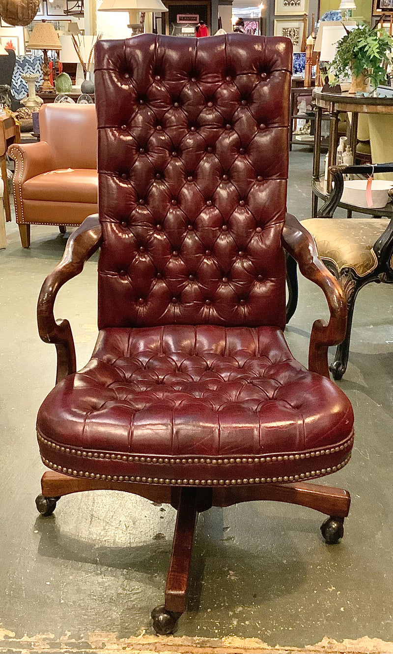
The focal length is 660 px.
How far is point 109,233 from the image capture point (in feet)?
5.95

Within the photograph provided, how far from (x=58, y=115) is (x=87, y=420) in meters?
3.20

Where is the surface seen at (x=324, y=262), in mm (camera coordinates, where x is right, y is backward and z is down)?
(464, -2375, -235)

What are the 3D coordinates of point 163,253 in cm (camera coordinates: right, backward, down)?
(-9, -185, -21)

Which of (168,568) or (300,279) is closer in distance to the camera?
(168,568)

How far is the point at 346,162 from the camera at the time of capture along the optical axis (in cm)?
425

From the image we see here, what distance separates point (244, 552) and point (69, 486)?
455 mm

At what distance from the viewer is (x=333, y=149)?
4207 mm

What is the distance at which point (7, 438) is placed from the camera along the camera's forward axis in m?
2.02

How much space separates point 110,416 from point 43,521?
534 millimetres

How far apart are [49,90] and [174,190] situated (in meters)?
5.16

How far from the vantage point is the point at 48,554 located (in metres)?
1.55

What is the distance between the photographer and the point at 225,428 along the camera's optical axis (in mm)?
1267

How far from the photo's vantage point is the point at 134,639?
4.35 ft

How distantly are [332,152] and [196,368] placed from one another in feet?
9.73

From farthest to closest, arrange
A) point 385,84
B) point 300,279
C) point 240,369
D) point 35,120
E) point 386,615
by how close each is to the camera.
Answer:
point 35,120
point 385,84
point 300,279
point 240,369
point 386,615

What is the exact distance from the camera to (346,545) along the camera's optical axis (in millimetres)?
1602

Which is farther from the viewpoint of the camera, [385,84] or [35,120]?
[35,120]

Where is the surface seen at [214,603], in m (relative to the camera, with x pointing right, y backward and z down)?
(0.04, -1.42, 0.60)

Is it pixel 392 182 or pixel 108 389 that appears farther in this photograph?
pixel 392 182

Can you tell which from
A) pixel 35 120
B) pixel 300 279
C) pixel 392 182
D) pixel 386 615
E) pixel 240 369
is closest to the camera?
pixel 386 615

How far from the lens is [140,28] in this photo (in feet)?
12.6

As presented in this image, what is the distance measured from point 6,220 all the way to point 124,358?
332cm
